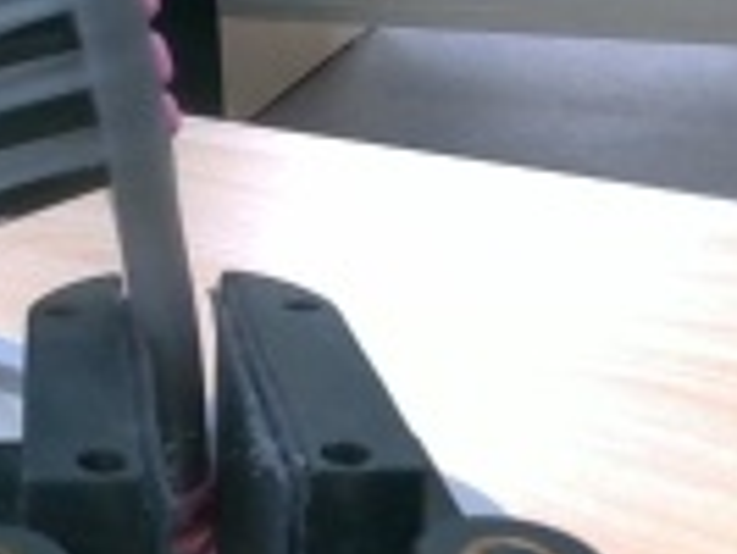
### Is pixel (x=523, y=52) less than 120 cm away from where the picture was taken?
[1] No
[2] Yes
1

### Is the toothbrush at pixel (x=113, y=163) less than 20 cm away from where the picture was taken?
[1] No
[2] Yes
2

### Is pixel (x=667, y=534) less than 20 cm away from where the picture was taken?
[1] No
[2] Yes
1

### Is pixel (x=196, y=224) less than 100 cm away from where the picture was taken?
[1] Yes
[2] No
1

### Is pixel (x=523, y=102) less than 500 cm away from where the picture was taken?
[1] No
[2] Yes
2

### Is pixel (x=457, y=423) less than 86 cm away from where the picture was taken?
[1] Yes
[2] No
1

